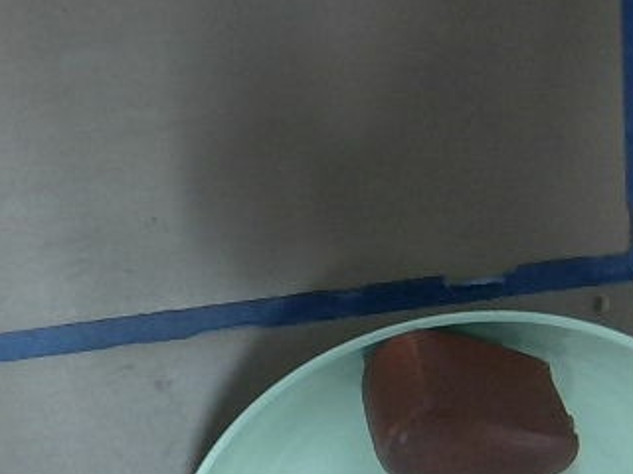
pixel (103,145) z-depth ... 27.7 centimetres.
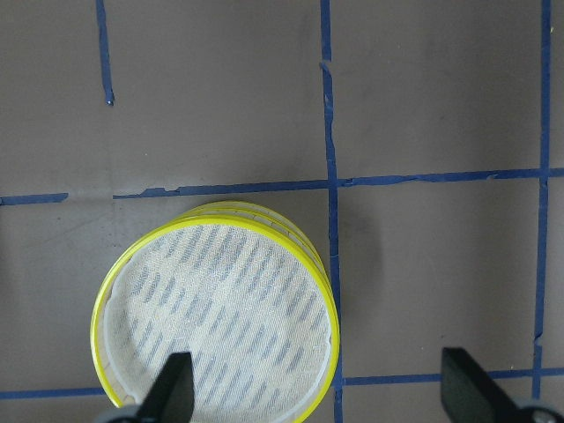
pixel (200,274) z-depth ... 38.7 centimetres.
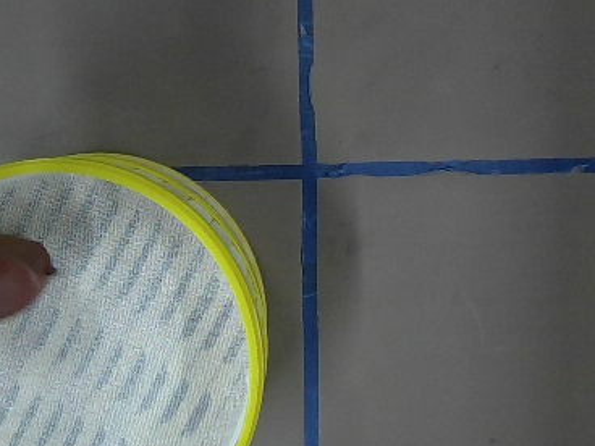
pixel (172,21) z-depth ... 49.0 centimetres.
